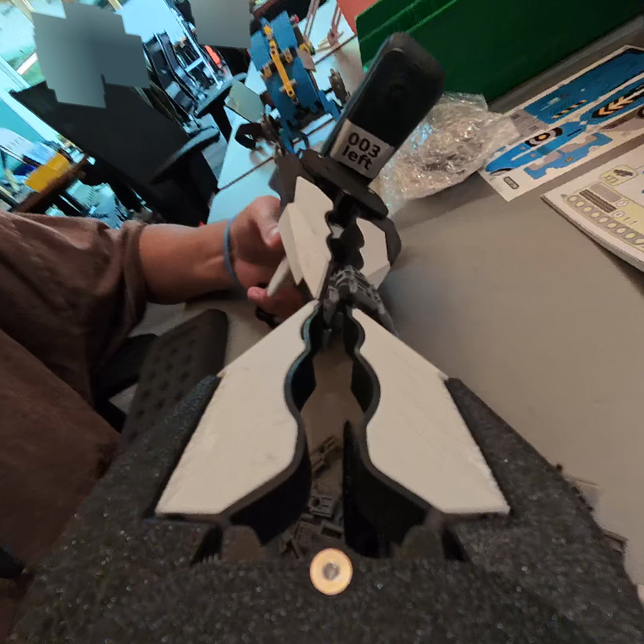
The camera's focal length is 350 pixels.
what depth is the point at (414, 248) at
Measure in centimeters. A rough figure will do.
31 centimeters

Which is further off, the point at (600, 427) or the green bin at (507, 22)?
the green bin at (507, 22)

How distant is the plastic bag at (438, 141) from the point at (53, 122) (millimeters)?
1143 millimeters

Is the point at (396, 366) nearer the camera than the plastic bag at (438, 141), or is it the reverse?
the point at (396, 366)

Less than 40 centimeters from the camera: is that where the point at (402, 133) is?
yep

